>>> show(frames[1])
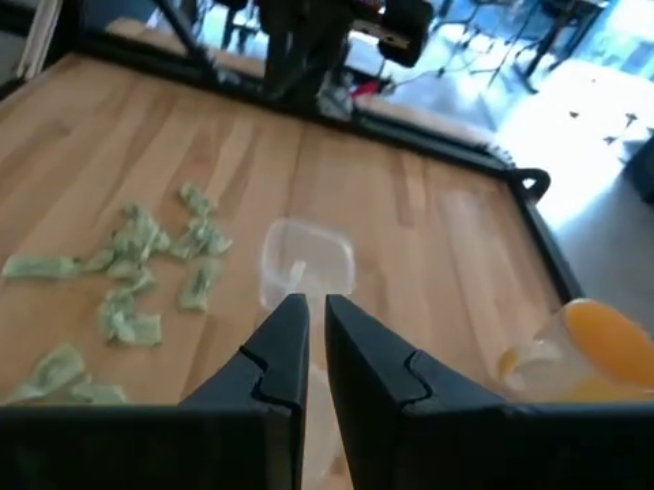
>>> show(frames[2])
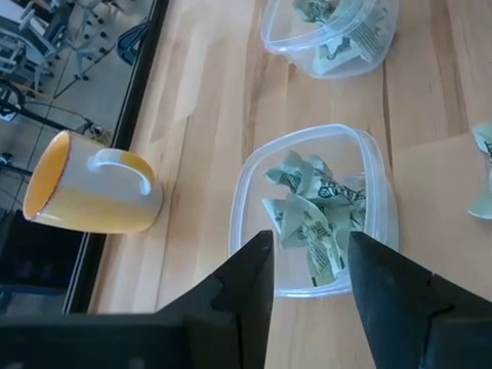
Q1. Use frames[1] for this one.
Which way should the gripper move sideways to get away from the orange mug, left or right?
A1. left

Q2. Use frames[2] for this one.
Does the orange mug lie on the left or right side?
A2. left

